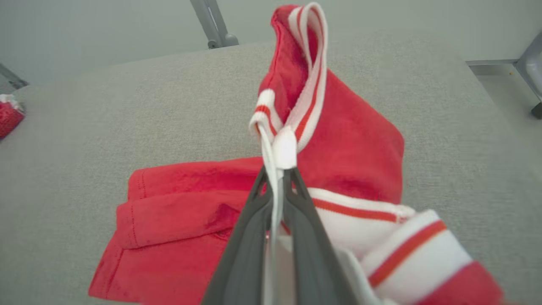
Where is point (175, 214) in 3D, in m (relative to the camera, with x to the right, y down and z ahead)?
(-0.088, 0.060, 0.195)

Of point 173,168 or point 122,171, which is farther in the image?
point 122,171

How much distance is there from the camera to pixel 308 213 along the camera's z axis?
0.070m

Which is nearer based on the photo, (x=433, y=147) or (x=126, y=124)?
(x=433, y=147)

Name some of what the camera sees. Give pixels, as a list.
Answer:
- cloth (277, 172)

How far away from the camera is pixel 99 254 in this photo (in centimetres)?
21.7

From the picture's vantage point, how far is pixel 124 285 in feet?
0.612

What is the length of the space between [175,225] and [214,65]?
0.276m

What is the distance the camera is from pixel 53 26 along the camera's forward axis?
0.680 metres

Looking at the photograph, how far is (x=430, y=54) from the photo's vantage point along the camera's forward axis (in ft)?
0.994

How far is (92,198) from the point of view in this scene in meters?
0.250

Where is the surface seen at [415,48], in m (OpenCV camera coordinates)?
(0.227, -0.162, 0.316)

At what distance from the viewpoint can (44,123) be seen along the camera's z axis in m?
0.362

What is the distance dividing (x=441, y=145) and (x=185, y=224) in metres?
0.273

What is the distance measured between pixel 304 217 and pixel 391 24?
74.8cm

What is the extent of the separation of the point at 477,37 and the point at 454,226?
75.5cm

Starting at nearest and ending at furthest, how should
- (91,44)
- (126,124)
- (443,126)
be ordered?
1. (443,126)
2. (126,124)
3. (91,44)

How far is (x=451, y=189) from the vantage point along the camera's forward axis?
0.633 ft
